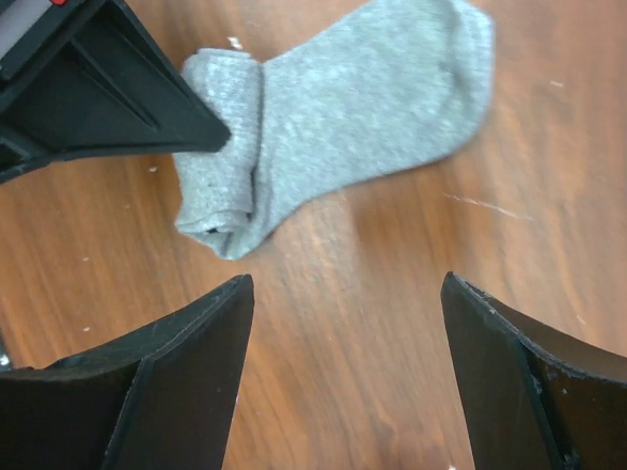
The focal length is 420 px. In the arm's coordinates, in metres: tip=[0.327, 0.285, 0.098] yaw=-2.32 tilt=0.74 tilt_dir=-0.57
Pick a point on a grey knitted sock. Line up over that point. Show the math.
Grey knitted sock: pixel (382, 94)
Where the gripper would land: (372, 240)
Error right in the image ~ 0.005 m
Error up in the image ~ 0.077 m
Image right, in the arm's axes = (cos(yaw), sin(yaw)) = (cos(-2.32), sin(-2.32)) = (-0.681, -0.732)
Image up, in the arm's axes = (-sin(yaw), cos(yaw)) = (0.732, -0.681)
Move = error right * image right + error up * image up = 0.005 * (-0.681, -0.732) + 0.077 * (0.732, -0.681) = (0.053, -0.056) m
Goal = tip + move = (0.327, 0.285) + (0.053, -0.056) = (0.380, 0.229) m
Distance to move = sqrt(0.053**2 + (-0.056)**2) = 0.077 m
Lined up to begin with (within 0.02 m)? 0.077 >= 0.02, so no
